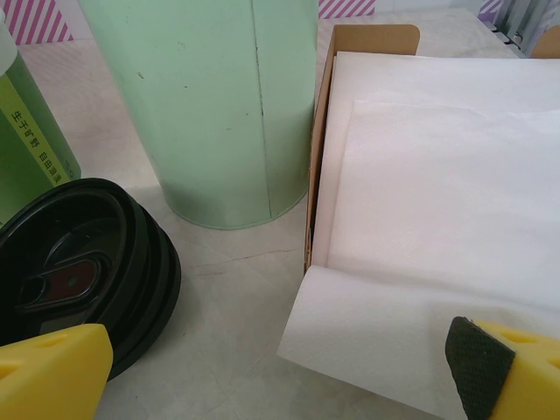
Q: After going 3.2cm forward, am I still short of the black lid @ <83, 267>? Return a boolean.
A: True
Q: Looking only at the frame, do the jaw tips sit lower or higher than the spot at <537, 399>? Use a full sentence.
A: In the frame, the jaw tips appear higher than the spot at <537, 399>.
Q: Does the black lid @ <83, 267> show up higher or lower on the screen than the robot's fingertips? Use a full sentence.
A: The black lid @ <83, 267> is higher in the photo.
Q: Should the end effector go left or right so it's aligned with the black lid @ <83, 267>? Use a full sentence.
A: The black lid @ <83, 267> is positioned to the gripper's left.
